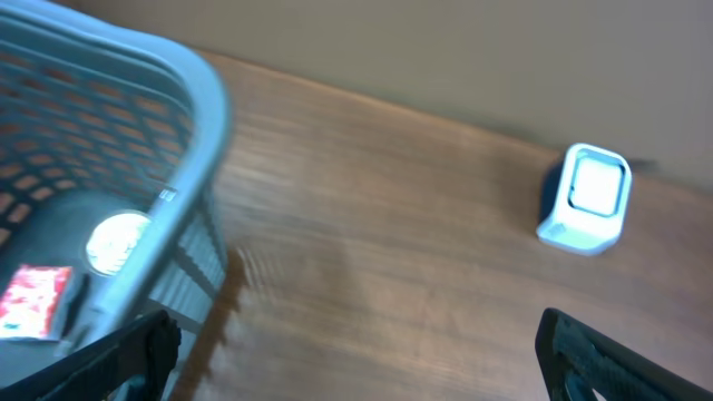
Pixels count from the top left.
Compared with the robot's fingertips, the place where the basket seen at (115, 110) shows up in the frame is higher.
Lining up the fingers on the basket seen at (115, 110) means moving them 19 centimetres to the left and 1 centimetre up.
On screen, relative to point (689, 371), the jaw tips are higher.
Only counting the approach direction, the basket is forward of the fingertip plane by 21 centimetres.
